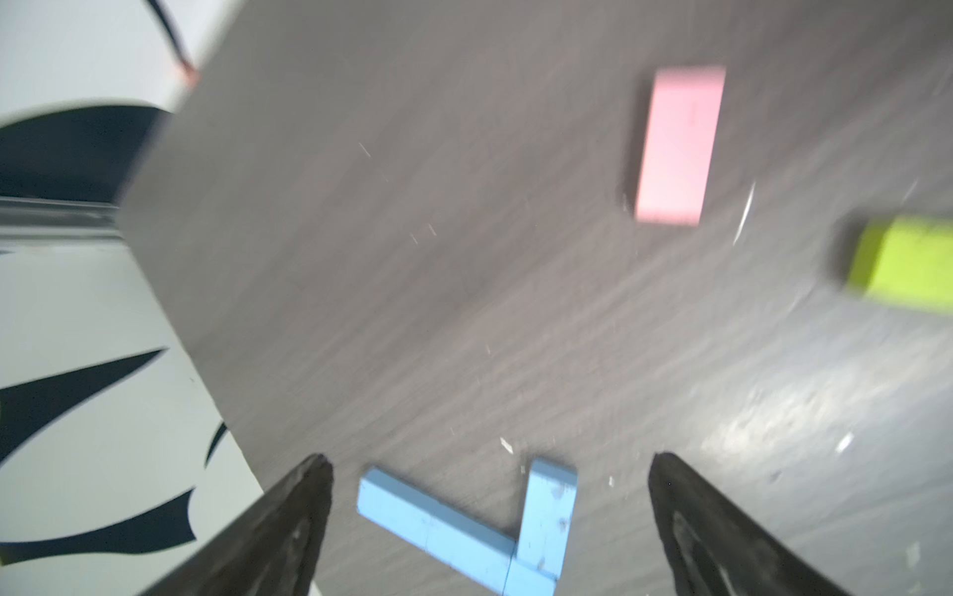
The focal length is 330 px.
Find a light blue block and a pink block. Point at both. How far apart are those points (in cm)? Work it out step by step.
Light blue block: at (554, 483), depth ≈ 20.2 cm
Pink block: at (686, 98), depth ≈ 15.5 cm
Offset in the image plane ≈ 20.0 cm
Depth offset = 20.2 - 15.5 = 4.7 cm
Distance = sqrt(offset in the image plane^2 + depth offset^2) = sqrt(20.0^2 + 4.7^2) = 20.5 cm
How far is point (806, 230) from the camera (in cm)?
16.0
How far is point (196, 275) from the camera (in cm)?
31.7
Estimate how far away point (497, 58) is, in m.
0.201
